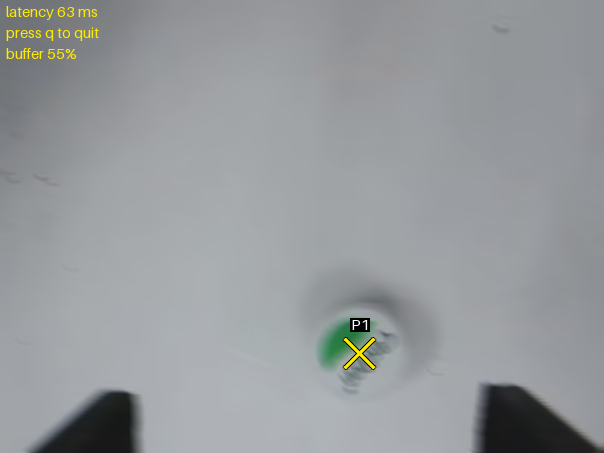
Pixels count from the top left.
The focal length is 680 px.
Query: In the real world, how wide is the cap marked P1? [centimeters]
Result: I'd put it at 2.6 cm.
